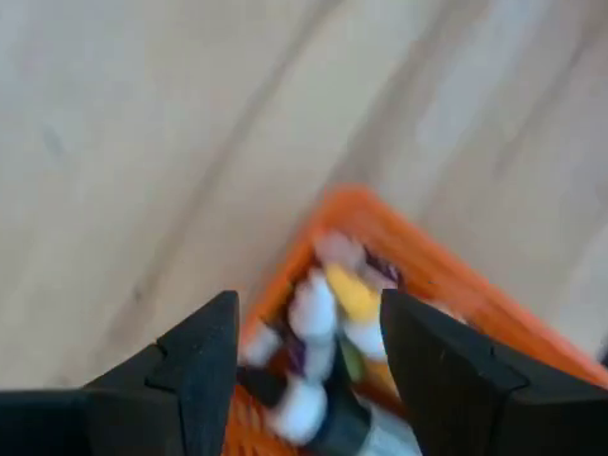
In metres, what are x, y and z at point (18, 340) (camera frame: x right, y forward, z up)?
(-0.125, 0.167, -0.049)

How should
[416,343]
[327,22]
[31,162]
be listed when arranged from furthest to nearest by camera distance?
1. [327,22]
2. [31,162]
3. [416,343]

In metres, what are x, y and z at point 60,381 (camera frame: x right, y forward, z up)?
(-0.109, 0.173, -0.069)

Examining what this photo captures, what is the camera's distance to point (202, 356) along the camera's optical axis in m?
0.069

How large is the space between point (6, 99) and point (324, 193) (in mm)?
139

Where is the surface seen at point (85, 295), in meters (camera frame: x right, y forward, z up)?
(-0.096, 0.171, -0.030)

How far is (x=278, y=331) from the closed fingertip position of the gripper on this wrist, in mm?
67

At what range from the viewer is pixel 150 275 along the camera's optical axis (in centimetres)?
17.7

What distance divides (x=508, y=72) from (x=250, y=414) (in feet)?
0.648

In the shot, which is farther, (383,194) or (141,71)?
(383,194)

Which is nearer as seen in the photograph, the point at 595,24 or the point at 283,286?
the point at 283,286

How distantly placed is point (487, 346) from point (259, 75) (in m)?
0.144

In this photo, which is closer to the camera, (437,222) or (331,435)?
(331,435)

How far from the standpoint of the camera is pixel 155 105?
0.169 m

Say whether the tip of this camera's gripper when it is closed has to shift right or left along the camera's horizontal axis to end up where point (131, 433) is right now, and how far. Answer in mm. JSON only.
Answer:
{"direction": "left", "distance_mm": 20}

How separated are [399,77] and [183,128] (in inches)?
3.97

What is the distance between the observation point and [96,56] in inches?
6.35

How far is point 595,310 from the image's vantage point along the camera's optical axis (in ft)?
0.768

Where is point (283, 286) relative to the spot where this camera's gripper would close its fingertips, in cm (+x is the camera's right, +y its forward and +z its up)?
(-0.8, 2.9, 0.0)

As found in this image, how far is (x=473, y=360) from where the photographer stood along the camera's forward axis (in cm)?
7.0

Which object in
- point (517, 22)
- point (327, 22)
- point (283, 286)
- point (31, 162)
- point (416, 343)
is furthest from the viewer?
point (517, 22)

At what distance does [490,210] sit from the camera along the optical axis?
0.212 meters

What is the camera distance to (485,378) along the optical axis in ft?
0.211

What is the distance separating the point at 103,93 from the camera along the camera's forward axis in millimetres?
163

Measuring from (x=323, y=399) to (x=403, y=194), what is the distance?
100 millimetres

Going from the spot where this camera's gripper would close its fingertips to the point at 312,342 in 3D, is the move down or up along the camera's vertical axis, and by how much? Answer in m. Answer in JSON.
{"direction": "down", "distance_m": 0.025}
